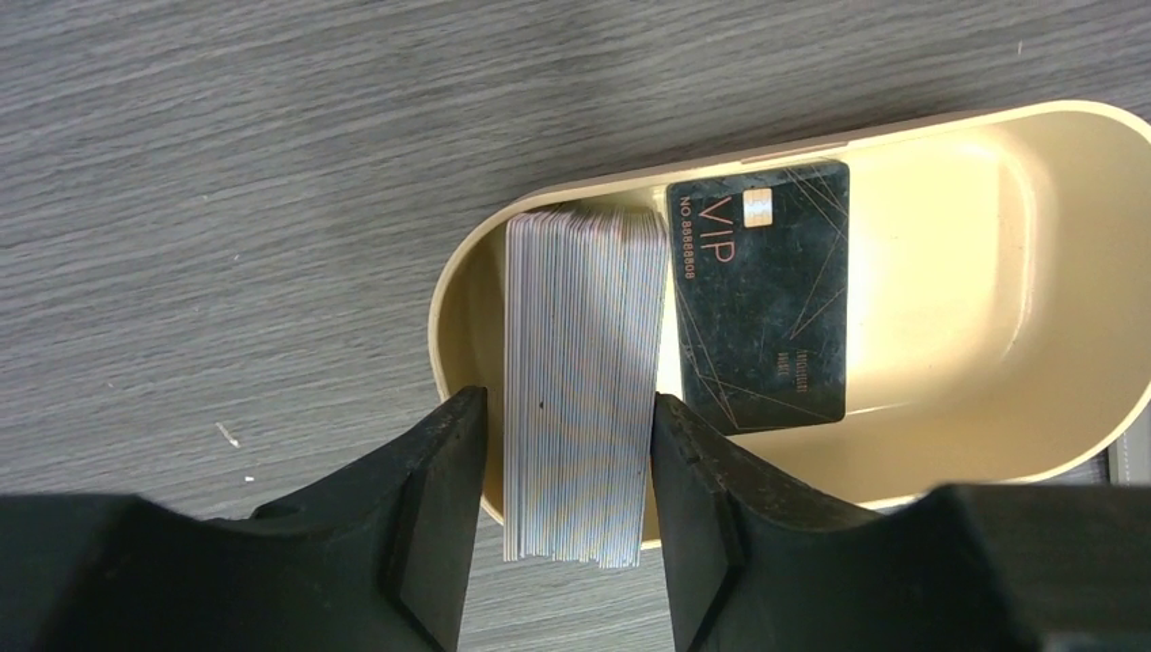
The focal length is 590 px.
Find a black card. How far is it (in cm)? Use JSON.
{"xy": [762, 292], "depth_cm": 18.3}
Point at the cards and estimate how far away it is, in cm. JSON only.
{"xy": [584, 340], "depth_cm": 13.5}
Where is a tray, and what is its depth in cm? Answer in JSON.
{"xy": [977, 150], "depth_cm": 17.4}
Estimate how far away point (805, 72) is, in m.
0.17
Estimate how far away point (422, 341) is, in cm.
19.2
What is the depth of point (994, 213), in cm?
18.1
